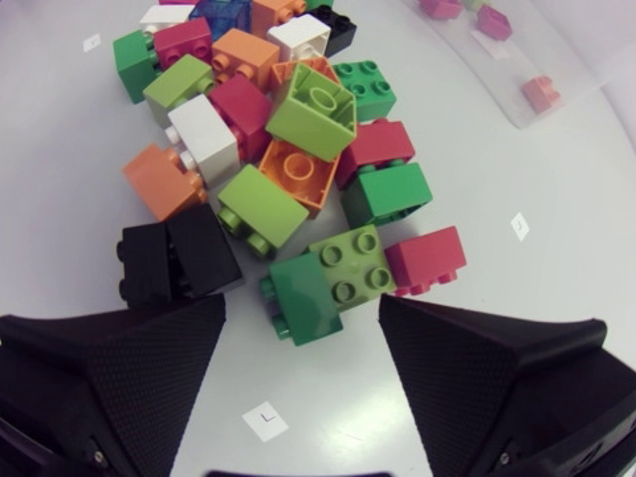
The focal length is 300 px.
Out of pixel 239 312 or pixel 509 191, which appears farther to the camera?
pixel 509 191

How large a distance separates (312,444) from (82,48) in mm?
308

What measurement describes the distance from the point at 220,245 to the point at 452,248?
3.81 inches

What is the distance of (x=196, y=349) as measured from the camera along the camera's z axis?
3.37 inches

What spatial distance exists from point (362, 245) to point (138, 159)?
102 mm

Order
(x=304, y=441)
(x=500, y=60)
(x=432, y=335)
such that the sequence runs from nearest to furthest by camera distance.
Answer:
1. (x=432, y=335)
2. (x=304, y=441)
3. (x=500, y=60)

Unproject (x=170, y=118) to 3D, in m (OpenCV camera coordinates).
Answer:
(-0.065, -0.053, 0.114)

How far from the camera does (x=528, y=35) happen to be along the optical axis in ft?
0.43

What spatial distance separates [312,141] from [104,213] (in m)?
0.11

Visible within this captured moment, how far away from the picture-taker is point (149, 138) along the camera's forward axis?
141 mm

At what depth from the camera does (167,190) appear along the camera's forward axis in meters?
0.11

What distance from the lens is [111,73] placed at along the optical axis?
0.14 metres

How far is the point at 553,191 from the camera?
19.2cm

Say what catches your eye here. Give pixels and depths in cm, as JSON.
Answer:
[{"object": "black brick", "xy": [176, 259], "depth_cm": 10.7}, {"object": "red brick", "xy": [425, 259], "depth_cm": 12.1}, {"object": "green brick", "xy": [319, 282], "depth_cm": 11.1}]

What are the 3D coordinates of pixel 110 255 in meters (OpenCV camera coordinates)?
(-0.103, 0.010, 0.125)

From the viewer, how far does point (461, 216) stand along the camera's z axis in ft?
0.55

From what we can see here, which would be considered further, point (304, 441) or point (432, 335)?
point (304, 441)

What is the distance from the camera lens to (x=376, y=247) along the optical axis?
0.417 feet
